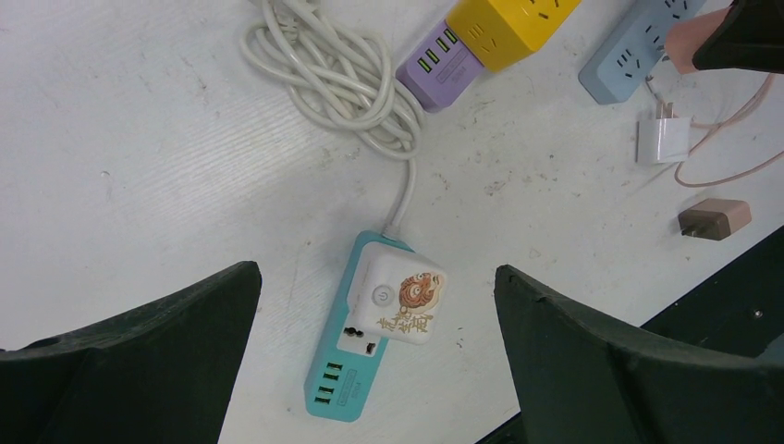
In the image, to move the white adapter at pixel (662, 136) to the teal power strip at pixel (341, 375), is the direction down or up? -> Down.
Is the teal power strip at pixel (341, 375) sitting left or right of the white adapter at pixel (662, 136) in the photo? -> Left.
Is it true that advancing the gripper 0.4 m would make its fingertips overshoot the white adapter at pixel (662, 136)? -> Yes.
